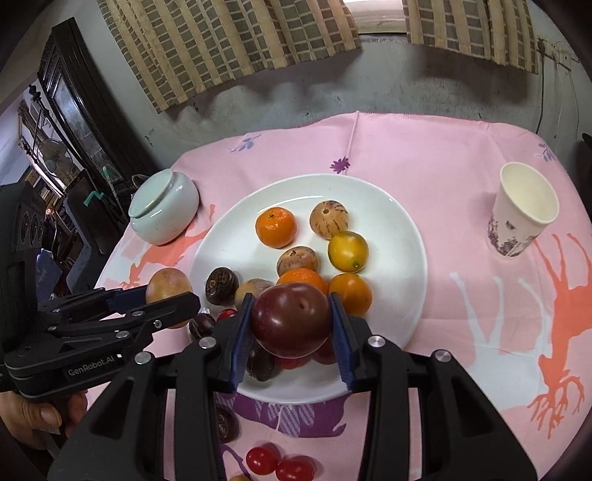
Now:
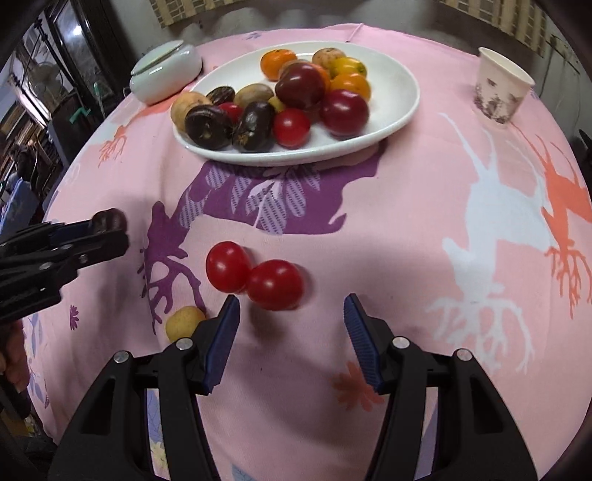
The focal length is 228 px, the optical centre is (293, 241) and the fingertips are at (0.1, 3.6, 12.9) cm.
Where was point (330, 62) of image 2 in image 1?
[329, 232]
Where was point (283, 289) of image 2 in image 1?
[299, 479]
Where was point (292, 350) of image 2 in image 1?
out of view
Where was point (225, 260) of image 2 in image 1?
[259, 459]
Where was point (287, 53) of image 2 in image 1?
[282, 217]
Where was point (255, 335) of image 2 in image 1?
out of view
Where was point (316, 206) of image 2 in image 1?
[322, 418]
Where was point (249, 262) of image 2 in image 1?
[276, 458]
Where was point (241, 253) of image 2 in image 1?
[269, 455]
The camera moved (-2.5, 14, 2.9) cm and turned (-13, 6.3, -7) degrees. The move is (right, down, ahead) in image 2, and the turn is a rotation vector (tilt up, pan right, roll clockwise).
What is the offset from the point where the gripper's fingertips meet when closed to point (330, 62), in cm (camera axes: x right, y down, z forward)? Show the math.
In image 1: (329, 232)
Lens distortion: too large to triangulate
Estimated depth ≈ 19.1 cm
Right of the camera ≈ 4.1 cm
Down from the camera ≈ -19.8 cm
From the fingertips = (right, down, depth) − fingertips = (4.1, -19.8, 19.1) − (0.1, 3.6, 12.9) = (4.0, -23.4, 6.2) cm
Between the fingers? no
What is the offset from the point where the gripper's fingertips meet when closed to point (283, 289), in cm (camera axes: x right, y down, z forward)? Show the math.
In image 1: (299, 479)
Lens distortion: too large to triangulate
Estimated depth ≈ 11.9 cm
Right of the camera = (x − centre x) × depth / focal length = (283 − 293) × 11.9 / 228 = -0.5 cm
Down from the camera = (y − centre y) × depth / focal length = (289 − 241) × 11.9 / 228 = 2.5 cm
From the fingertips = (right, down, depth) − fingertips = (-0.5, 2.5, 11.9) − (0.1, 3.6, 12.9) = (-0.6, -1.1, -1.0) cm
Between the fingers? maybe
